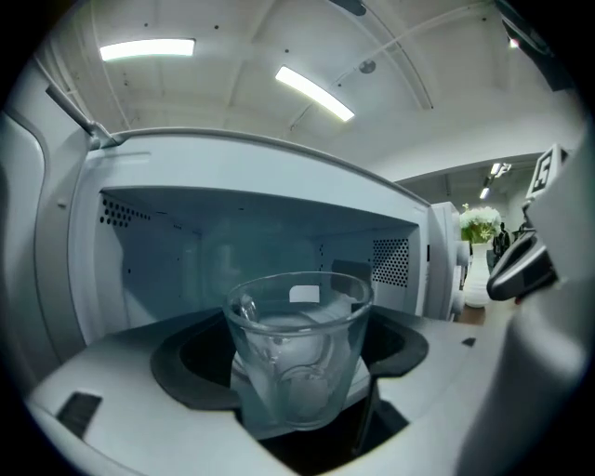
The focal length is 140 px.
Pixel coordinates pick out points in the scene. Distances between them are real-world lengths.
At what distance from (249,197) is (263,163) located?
0.022 metres

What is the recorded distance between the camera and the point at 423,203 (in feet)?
0.497

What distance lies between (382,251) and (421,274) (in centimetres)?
6.8

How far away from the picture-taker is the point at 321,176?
0.088m

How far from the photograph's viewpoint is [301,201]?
87 millimetres

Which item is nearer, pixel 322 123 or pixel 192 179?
pixel 192 179

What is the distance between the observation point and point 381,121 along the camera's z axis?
2.343 meters

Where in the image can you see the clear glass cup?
[298, 350]

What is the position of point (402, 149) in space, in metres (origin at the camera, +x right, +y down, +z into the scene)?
(2.095, -1.781, 2.140)

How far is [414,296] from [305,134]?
4.191 meters

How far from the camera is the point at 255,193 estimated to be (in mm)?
74

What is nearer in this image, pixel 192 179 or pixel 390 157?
pixel 192 179

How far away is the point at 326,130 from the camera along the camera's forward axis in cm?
305.7

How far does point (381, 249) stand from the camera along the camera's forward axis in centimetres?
19.9

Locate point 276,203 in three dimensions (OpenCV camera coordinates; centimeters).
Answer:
(-1.4, -2.4, 9.2)

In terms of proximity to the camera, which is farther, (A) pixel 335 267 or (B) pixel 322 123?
(B) pixel 322 123

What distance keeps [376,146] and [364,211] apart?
366.9 centimetres

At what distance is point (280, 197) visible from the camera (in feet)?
0.265
